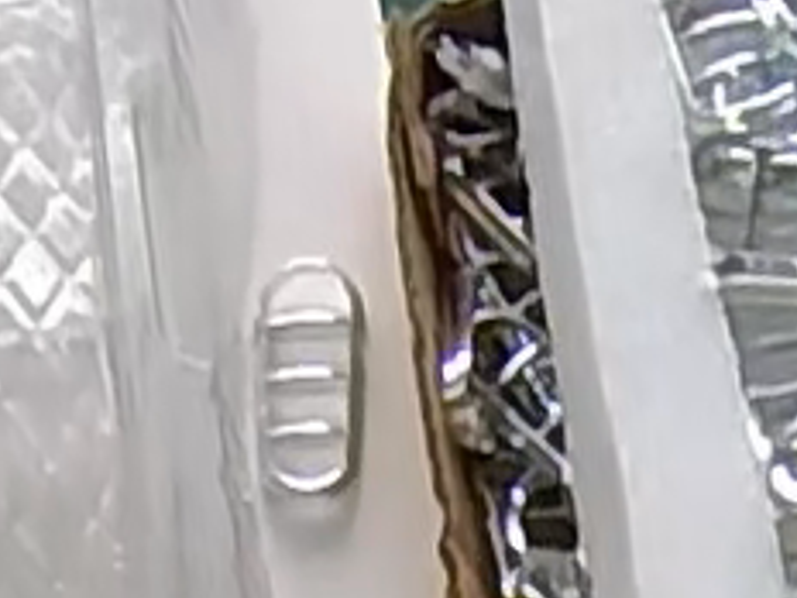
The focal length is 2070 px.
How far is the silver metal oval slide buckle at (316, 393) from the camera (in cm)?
41.1
